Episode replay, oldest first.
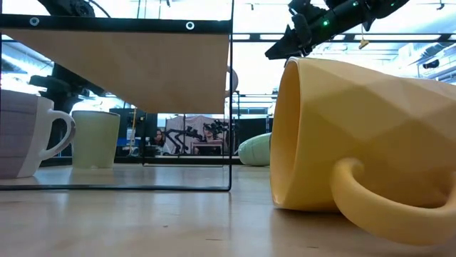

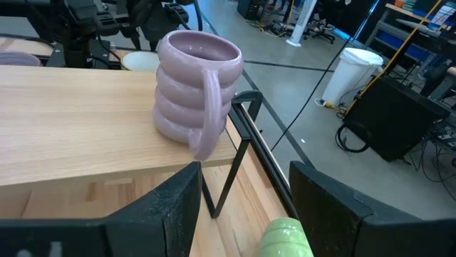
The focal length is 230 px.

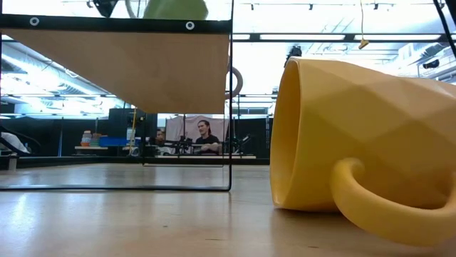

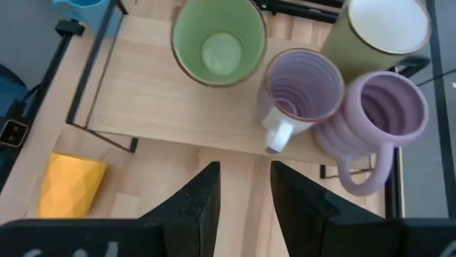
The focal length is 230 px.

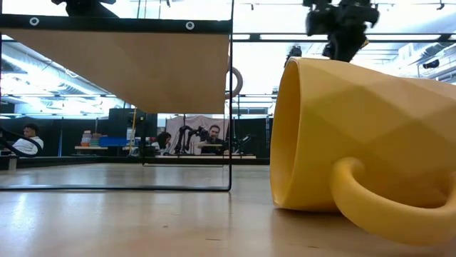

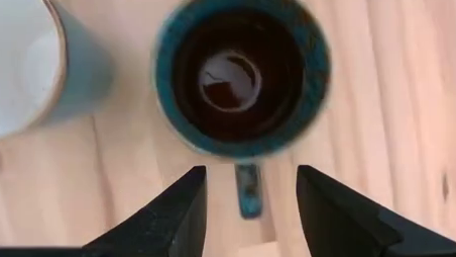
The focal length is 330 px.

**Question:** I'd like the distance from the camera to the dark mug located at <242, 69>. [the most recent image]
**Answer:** 28.6 cm

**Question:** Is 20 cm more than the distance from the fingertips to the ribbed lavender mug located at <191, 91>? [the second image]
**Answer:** Yes

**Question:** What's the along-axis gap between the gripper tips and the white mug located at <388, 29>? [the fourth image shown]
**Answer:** 18.2 cm

